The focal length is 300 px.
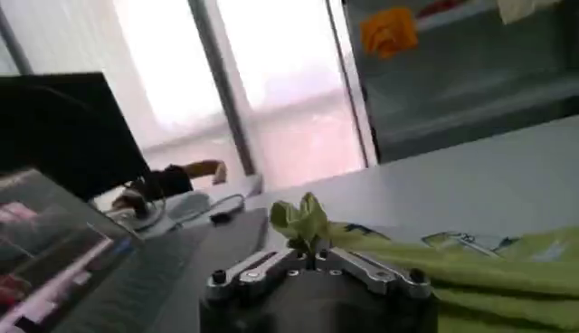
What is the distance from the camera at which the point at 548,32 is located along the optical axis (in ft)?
4.271

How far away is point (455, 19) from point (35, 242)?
1.270 metres

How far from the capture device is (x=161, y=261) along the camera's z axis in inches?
17.63

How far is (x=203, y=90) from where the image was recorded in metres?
1.807

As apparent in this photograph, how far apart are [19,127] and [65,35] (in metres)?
1.565

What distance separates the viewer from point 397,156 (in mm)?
1486

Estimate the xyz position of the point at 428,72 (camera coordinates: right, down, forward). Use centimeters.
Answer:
(64.8, -45.8, 139.5)

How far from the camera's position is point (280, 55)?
1.666 metres

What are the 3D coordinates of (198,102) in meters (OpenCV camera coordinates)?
(-0.566, -0.415, 1.834)

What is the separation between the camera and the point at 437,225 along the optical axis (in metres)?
0.352

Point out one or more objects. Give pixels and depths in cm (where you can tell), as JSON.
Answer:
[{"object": "T-shirt", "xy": [488, 271], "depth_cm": 23.8}, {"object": "green cloth", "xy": [303, 220]}]

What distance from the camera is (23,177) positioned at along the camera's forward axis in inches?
19.61

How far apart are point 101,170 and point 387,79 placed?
1236 millimetres

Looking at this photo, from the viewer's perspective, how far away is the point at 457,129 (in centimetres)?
140.5

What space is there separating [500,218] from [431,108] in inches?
43.66

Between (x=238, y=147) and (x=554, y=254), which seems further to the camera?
(x=238, y=147)

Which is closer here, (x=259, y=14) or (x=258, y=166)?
(x=259, y=14)

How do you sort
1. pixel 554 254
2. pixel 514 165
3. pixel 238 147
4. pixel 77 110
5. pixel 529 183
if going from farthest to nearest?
pixel 238 147 → pixel 77 110 → pixel 514 165 → pixel 529 183 → pixel 554 254
